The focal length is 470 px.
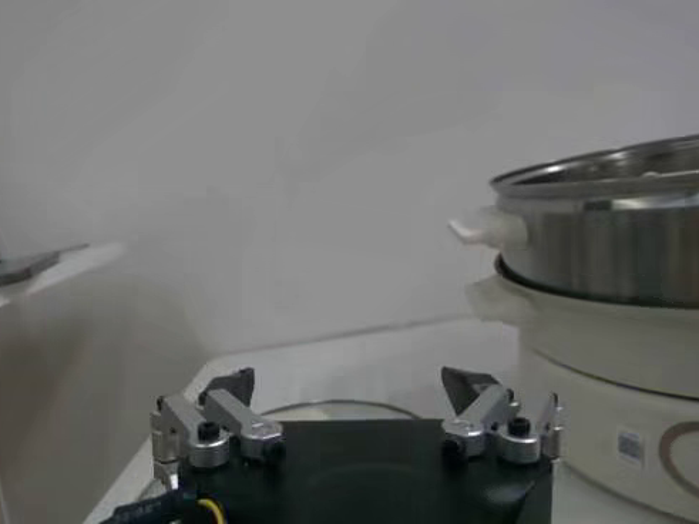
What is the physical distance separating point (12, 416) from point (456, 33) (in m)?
0.95

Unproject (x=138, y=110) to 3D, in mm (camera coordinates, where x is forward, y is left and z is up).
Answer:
(672, 311, 223)

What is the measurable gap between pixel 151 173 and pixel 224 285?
202mm

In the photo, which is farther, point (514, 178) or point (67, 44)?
point (67, 44)

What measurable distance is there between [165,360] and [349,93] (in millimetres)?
511

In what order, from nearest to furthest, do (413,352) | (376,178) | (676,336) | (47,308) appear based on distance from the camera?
(676,336)
(413,352)
(376,178)
(47,308)

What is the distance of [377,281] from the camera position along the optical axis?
71.6cm

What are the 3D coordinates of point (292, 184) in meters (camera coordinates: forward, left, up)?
(0.689, 0.085, 0.114)

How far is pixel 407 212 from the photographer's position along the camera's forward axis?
0.69 m

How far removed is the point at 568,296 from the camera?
30.8cm

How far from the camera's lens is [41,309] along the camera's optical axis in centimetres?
74.3

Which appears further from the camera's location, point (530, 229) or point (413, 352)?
point (413, 352)

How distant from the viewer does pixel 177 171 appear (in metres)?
0.69

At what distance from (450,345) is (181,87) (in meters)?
0.52

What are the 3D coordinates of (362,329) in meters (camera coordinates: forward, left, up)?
(0.732, -0.019, -0.105)

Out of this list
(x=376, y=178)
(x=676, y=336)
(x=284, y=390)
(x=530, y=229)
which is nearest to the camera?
(x=676, y=336)

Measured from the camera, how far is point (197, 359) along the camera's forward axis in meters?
0.75

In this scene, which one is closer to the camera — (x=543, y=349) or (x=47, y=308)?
(x=543, y=349)

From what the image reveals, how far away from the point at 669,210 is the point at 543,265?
89 millimetres

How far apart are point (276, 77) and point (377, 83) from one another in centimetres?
14.3

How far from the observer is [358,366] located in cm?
61.2

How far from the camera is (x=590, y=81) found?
2.118ft

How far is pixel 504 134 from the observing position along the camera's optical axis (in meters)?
0.66
